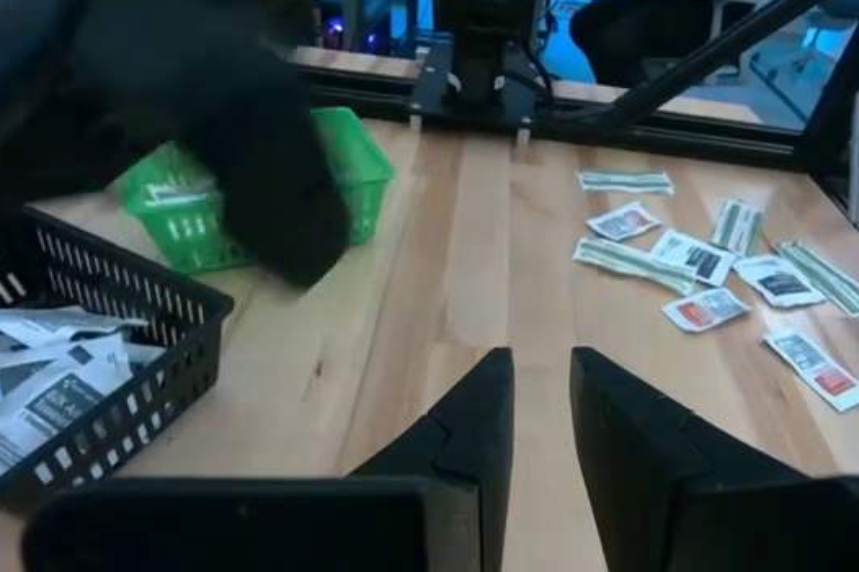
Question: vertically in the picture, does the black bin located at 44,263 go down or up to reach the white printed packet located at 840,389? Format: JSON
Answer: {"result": "down"}

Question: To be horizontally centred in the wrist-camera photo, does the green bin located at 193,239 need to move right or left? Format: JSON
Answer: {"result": "right"}

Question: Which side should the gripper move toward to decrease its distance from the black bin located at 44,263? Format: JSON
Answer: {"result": "left"}

